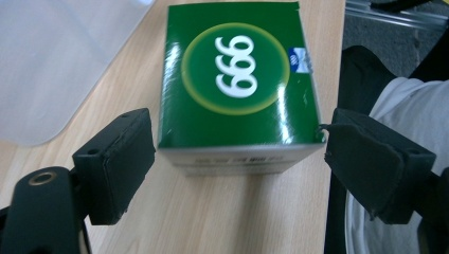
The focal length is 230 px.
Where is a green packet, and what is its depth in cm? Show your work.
Pixel: (238, 121)
Edge pixels: (162, 88), (315, 88)
Apparent span = 315 − 162 = 153 px
Physical span ≈ 8.0 cm
Distance from the camera = focal length × physical span ÷ apparent span = 230 × 8.0 ÷ 153 = 12.0 cm
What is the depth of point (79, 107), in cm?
19.1
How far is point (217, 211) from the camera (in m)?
0.164
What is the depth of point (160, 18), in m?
0.224
